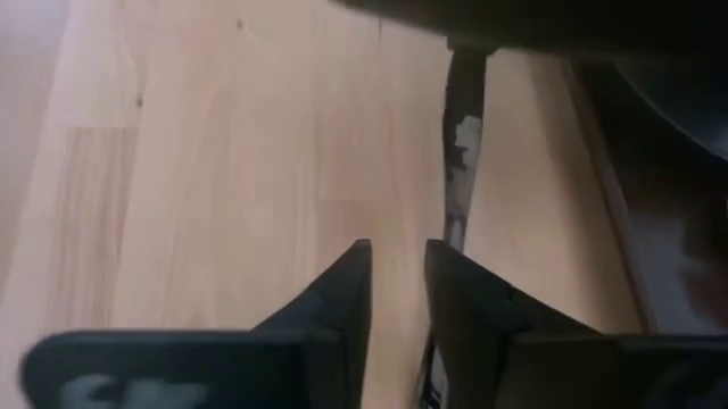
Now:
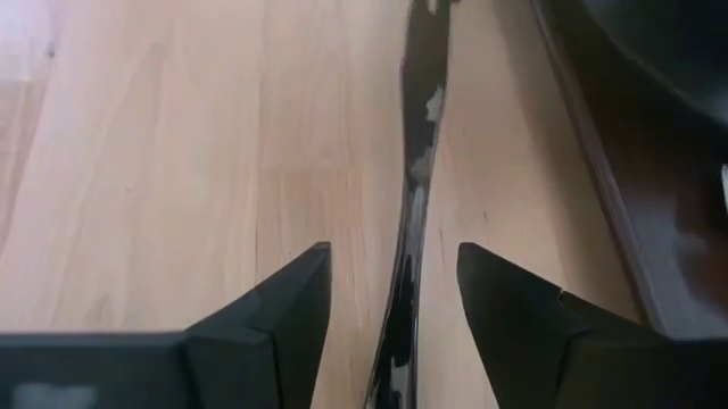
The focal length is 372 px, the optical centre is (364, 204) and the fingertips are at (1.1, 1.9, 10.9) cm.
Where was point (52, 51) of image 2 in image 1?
[140, 101]
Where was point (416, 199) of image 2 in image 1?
[454, 232]
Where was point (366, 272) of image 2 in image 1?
[410, 291]
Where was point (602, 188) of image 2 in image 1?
[614, 214]
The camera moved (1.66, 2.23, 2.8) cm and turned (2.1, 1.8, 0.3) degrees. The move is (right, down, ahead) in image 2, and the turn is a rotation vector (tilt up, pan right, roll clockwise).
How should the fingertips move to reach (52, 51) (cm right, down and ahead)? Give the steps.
Match in image 1: (140, 101)
Lens distortion: small
Without the rotation = (140, 101) rotated by (-2.1, -1.8, -0.3) degrees = (125, 115)
Parallax in x = 125 - 52 = 73 px
Pixels from centre = 125 - 364 = -239 px
Depth = (focal length * move right - pixels from centre * move ahead) / parallax = (372 * 1.66 - (-239) * 2.8) / 73 = (617.52 - (-669.2)) / 73 = 1286.72 / 73 = 17.6 cm
Right of the camera: about -14.9 cm
Down from the camera: about -7.4 cm
Offset = (right, down, depth) - fingertips = (-14.9, -7.4, 17.6) - (1.1, 1.9, 10.9) = (-16.0, -9.3, 6.7) cm
Would closing now pinch that exact spot? no
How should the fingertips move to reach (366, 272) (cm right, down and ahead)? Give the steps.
Match in image 1: (410, 291)
Lens distortion: small
Without the rotation = (410, 291) rotated by (-2.1, -1.8, -0.3) degrees = (399, 305)
Parallax in x = 399 - 366 = 33 px
Pixels from centre = 399 - 364 = 35 px
Depth = (focal length * move right - pixels from centre * move ahead) / parallax = (372 * 1.66 - 35 * 2.8) / 33 = (617.52 - 98) / 33 = 519.52 / 33 = 15.7 cm
Right of the camera = (x - centre x) * depth / focal length = (366 - 364) * 15.7 / 372 = 0.1 cm
Down from the camera = (y - centre y) * depth / focal length = (272 - 204) * 15.7 / 372 = 2.9 cm
Offset = (right, down, depth) - fingertips = (0.1, 2.9, 15.7) - (1.1, 1.9, 10.9) = (-1.0, 1.0, 4.8) cm
Would closing now pinch that exact spot? no
